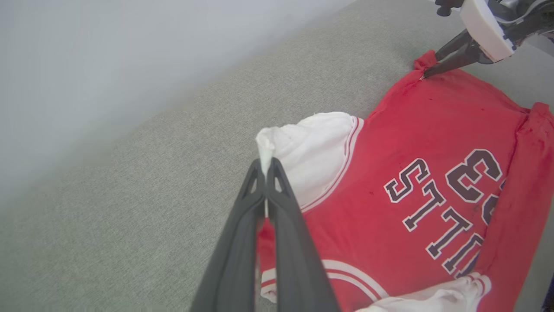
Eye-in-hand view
### How far is the spot at x=257, y=69 from the spot at x=413, y=179, in cm? Tell me briefly.
Somewhere around 30 cm.

### Work out how far the spot at x=257, y=69 is from the camera's viewpoint. I need it in cm. Answer in a sentence.
The spot at x=257, y=69 sits about 38 cm away.

### Which is at less depth: the spot at x=167, y=246 or the spot at x=265, y=79? Answer in a sentence.
That would be the spot at x=167, y=246.

### Compute the depth of the spot at x=129, y=40 in camera coordinates. I need it in cm. Tell me briefly.
Around 36 cm.

